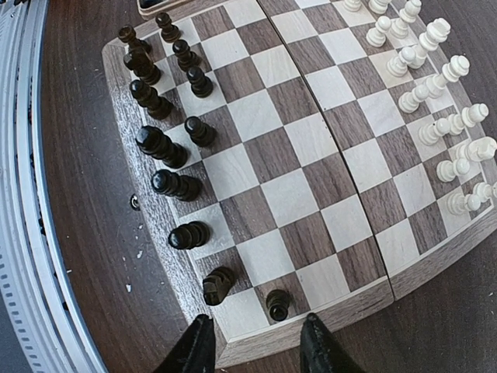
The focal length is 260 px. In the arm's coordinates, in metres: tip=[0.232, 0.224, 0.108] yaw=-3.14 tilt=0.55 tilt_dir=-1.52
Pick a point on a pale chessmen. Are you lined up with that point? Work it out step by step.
Pale chessmen: at (436, 85)
Going straight down, the gripper lands at: (260, 283)
Gap right in the picture: about 0.138 m
Gap up in the picture: about 0.136 m
Picture right, in the arm's axes = (cos(yaw), sin(yaw)) = (cos(-3.14), sin(-3.14)) = (-1.000, -0.002)
Picture up, in the arm's axes = (-sin(yaw), cos(yaw)) = (0.002, -1.000)
Move = gap right * picture right + gap up * picture up = 0.138 * (-1.000, -0.002) + 0.136 * (0.002, -1.000) = (-0.138, -0.136) m
Goal = tip + move = (0.232, 0.224) + (-0.138, -0.136) = (0.094, 0.088) m
Distance to move = sqrt((-0.138)^2 + (-0.136)^2) = 0.194 m
Lined up (within 0.02 m)? 0.194 >= 0.02, so no
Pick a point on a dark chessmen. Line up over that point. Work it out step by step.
Dark chessmen: at (159, 144)
Going straight down, the gripper lands at: (260, 283)
Gap right in the picture: about -0.051 m
Gap up in the picture: about 0.081 m
Picture right, in the arm's axes = (cos(yaw), sin(yaw)) = (cos(-3.14), sin(-3.14)) = (-1.000, -0.002)
Picture up, in the arm's axes = (-sin(yaw), cos(yaw)) = (0.002, -1.000)
Move = gap right * picture right + gap up * picture up = -0.051 * (-1.000, -0.002) + 0.081 * (0.002, -1.000) = (0.051, -0.081) m
Goal = tip + move = (0.232, 0.224) + (0.051, -0.081) = (0.283, 0.143) m
Distance to move = sqrt(0.051^2 + (-0.081)^2) = 0.096 m
Lined up before the move (within 0.02 m)? 0.096 >= 0.02, so no
